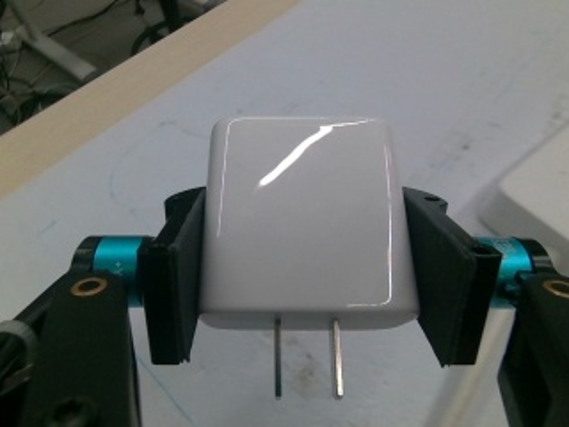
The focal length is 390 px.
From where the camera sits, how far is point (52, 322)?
0.195ft

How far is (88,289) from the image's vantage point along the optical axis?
6.9 centimetres

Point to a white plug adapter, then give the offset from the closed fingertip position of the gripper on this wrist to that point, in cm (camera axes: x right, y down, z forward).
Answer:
(303, 221), offset (0.0, -0.5, -1.9)

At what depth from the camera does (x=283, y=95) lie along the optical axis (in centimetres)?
30.2

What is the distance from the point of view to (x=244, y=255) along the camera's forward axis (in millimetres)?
91

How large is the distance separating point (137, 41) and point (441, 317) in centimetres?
148.3

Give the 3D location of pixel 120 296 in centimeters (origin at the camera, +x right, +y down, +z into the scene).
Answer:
(-2.9, 1.5, 6.7)

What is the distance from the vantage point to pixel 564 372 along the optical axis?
5.7 cm

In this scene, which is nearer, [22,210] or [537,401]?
[537,401]

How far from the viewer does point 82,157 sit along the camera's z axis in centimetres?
27.5

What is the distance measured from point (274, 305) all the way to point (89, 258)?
42 millimetres

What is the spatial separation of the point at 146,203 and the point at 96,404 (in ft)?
0.71

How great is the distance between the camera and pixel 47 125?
31.9 cm

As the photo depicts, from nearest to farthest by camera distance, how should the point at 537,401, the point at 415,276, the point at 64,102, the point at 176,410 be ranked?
1. the point at 537,401
2. the point at 415,276
3. the point at 176,410
4. the point at 64,102

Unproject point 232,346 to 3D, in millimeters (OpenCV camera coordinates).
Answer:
(-27, 69, 199)

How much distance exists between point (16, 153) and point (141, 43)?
3.882ft

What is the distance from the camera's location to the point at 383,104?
11.55 inches

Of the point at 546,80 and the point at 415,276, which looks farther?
the point at 546,80
